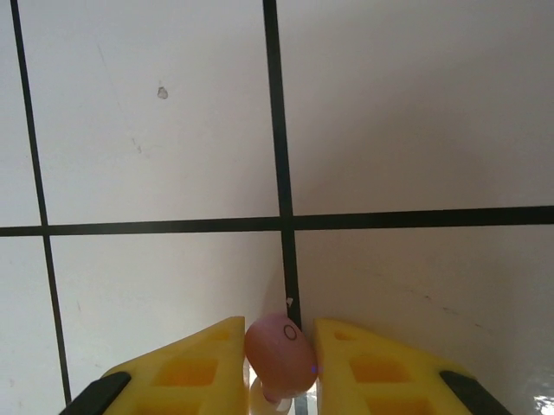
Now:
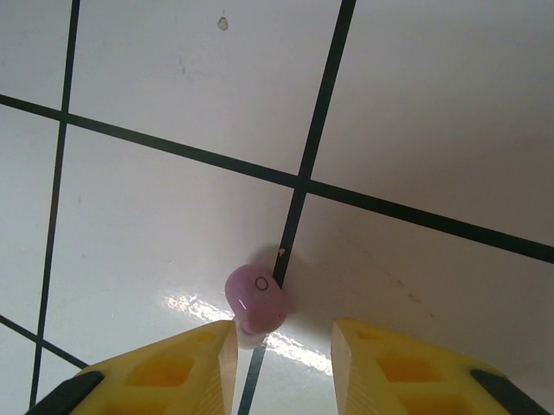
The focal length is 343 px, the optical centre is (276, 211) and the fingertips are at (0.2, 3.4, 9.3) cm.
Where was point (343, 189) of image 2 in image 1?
[329, 215]
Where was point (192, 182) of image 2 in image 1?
[182, 256]
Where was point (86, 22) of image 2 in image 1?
[42, 135]
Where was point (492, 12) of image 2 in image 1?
out of view
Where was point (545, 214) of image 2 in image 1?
out of view
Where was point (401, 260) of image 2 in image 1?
[418, 272]
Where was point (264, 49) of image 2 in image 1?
[208, 103]
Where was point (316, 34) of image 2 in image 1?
[251, 71]
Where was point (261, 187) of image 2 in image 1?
[248, 239]
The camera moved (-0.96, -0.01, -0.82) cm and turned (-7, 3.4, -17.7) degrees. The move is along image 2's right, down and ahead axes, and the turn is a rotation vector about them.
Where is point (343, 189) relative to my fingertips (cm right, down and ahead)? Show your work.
Same point in image 1: (329, 215)
Lens distortion: small
Without the rotation = (329, 215) rotated by (7, -3.4, 17.7) degrees = (311, 187)
Parallax in x = 311 - 343 = -32 px
Pixels from centre = 311 - 276 = 35 px
Depth = (focal length * move right - pixels from centre * move ahead) / parallax = (343 * (-0.96) - 35 * (-0.82)) / (-32) = (-329.28 - (-28.7)) / (-32) = -300.58 / (-32) = 9.4 cm
Right of the camera = (x - centre x) * depth / focal length = (343 - 276) * 9.4 / 343 = 1.8 cm
Down from the camera = (y - centre y) * depth / focal length = (189 - 211) * 9.4 / 343 = -0.6 cm
From the fingertips = (right, down, depth) - fingertips = (1.8, -0.6, 9.4) - (0.2, 3.4, 9.3) = (1.6, -4.0, 0.1) cm
Would closing now pinch that exact spot? no
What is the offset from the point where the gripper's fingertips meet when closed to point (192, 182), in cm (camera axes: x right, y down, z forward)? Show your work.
Same point in image 1: (182, 256)
Lens distortion: small
Without the rotation = (182, 256) rotated by (7, -3.4, 17.7) degrees = (157, 181)
Parallax in x = 157 - 192 = -35 px
Pixels from centre = 157 - 276 = -119 px
Depth = (focal length * move right - pixels from centre * move ahead) / parallax = (343 * (-0.96) - (-119) * (-0.82)) / (-35) = (-329.28 - 97.58) / (-35) = -426.86 / (-35) = 12.2 cm
Right of the camera = (x - centre x) * depth / focal length = (192 - 276) * 12.2 / 343 = -3.0 cm
Down from the camera = (y - centre y) * depth / focal length = (182 - 211) * 12.2 / 343 = -1.0 cm
From the fingertips = (right, down, depth) - fingertips = (-3.0, -1.0, 12.2) - (0.2, 3.4, 9.3) = (-3.2, -4.4, 2.9) cm
Would closing now pinch that exact spot? no
